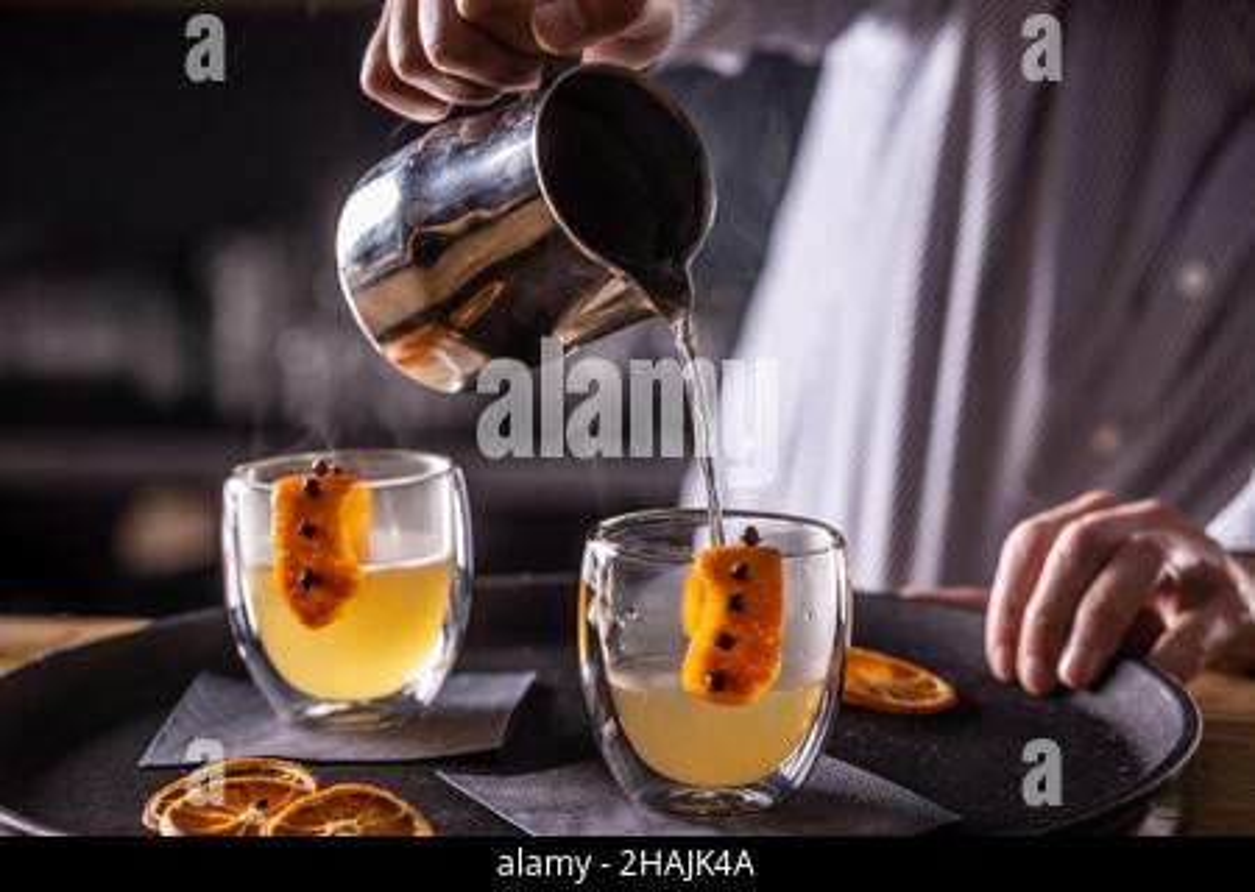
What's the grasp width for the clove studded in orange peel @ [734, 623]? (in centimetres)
3.1
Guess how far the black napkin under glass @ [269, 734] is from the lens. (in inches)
34.2
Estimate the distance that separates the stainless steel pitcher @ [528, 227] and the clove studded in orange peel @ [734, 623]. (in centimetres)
14.5
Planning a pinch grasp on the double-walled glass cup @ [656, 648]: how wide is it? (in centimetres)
8.6
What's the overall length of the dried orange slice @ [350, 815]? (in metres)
0.047
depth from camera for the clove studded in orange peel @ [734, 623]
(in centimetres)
76.9
